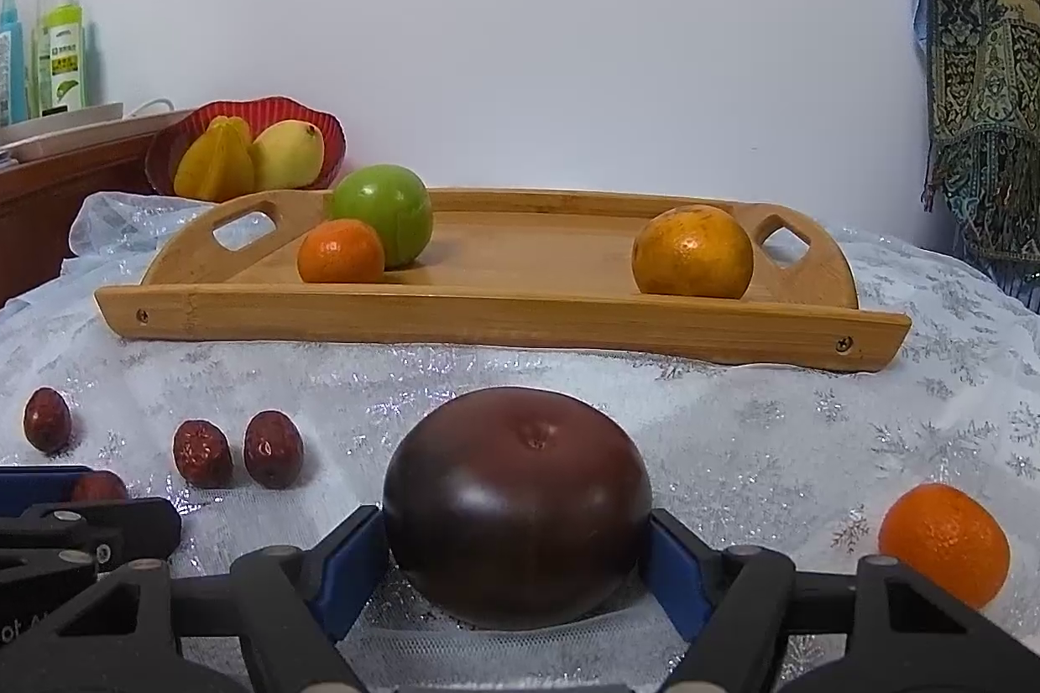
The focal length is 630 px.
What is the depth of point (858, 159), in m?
0.663
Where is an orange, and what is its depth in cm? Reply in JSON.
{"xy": [935, 528], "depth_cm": 12.6}
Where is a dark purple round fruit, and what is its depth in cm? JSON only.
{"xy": [515, 498], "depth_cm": 11.5}
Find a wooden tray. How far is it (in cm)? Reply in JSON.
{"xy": [515, 267], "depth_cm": 34.0}
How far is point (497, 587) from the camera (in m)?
0.114
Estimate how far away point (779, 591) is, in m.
0.081
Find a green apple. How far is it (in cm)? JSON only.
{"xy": [385, 195], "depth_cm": 31.5}
